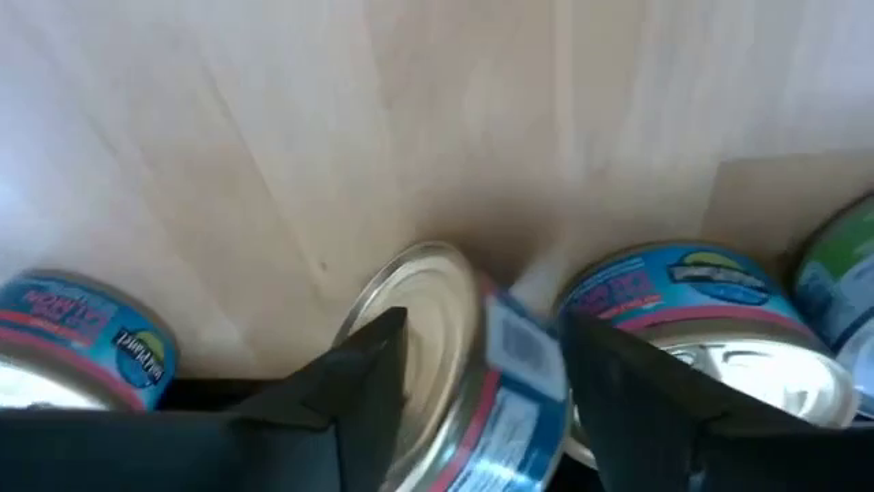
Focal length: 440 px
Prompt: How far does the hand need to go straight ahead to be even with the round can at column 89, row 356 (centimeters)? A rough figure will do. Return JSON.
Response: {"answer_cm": 5}

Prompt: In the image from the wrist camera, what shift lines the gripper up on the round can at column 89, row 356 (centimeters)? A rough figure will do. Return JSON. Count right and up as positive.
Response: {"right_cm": -14, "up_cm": -4}

